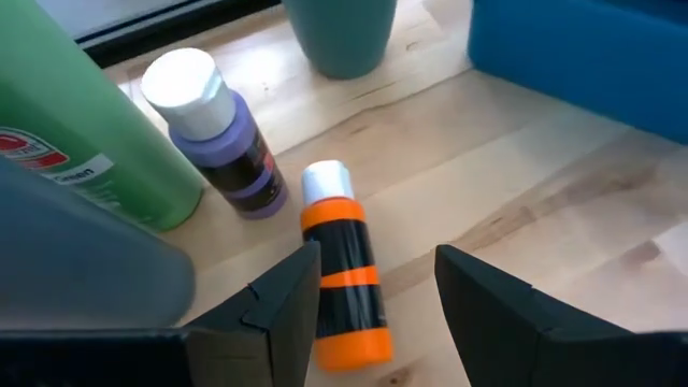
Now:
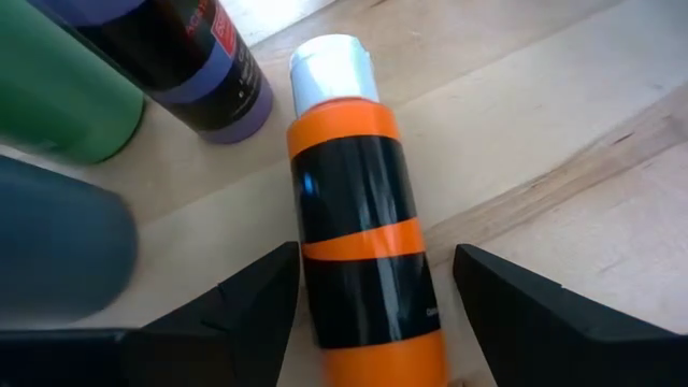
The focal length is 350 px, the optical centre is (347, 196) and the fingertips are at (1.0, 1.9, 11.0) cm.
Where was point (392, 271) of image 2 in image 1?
[361, 293]
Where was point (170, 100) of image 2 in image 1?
[233, 196]
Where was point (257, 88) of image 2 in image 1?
[280, 186]
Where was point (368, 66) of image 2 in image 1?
[347, 177]
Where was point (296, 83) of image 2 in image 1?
[305, 186]
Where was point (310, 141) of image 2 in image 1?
[313, 221]
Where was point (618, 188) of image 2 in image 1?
[494, 250]
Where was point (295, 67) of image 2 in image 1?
[305, 177]
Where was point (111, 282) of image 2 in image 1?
[174, 307]
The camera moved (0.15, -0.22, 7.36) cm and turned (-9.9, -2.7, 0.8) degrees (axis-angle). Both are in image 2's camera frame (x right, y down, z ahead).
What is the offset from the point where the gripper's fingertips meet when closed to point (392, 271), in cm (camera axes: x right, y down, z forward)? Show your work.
Same point in image 1: (361, 293)
Lens distortion: small
Corrected for the turn = (361, 293) rotated by (9.9, 2.7, -0.8) degrees = (378, 230)
Parallax in y = 230 − 271 = -41 px
Pixels from centre = 230 − 196 = 34 px
Depth = (focal length × move down − pixels from centre × move ahead) ÷ parallax = (350 × (-0.22) − 34 × 7.36) ÷ (-41) = (-77 − 250.24) ÷ (-41) = -327.24 ÷ (-41) = 8.0 cm
Right of the camera = (x − centre x) × depth ÷ focal length = (392 − 347) × 8.0 ÷ 350 = 1.0 cm
Down from the camera = (y − centre y) × depth ÷ focal length = (271 − 196) × 8.0 ÷ 350 = 1.7 cm
From the fingertips = (right, down, depth) − fingertips = (1.0, 1.7, 8.0) − (1.0, 1.9, 11.0) = (0.0, -0.2, -3.0) cm
Between the fingers? maybe
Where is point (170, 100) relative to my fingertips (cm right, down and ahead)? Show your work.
Same point in image 1: (233, 196)
Lens distortion: small
Corrected for the turn = (233, 196) rotated by (9.9, 2.7, -0.8) degrees = (249, 137)
Parallax in x = 249 − 170 = 79 px
Pixels from centre = 249 − 347 = -98 px
Depth = (focal length × move right − pixels from centre × move ahead) ÷ parallax = (350 × 0.15 − (-98) × 7.36) ÷ 79 = (52.5 − (-721.28)) ÷ 79 = 773.78 ÷ 79 = 9.8 cm
Right of the camera = (x − centre x) × depth ÷ focal length = (170 − 347) × 9.8 ÷ 350 = -5.0 cm
Down from the camera = (y − centre y) × depth ÷ focal length = (100 − 196) × 9.8 ÷ 350 = -2.7 cm
From the fingertips = (right, down, depth) − fingertips = (-5.0, -2.7, 9.8) − (1.0, 1.9, 11.0) = (-6.0, -4.6, -1.2) cm
Between the fingers? no
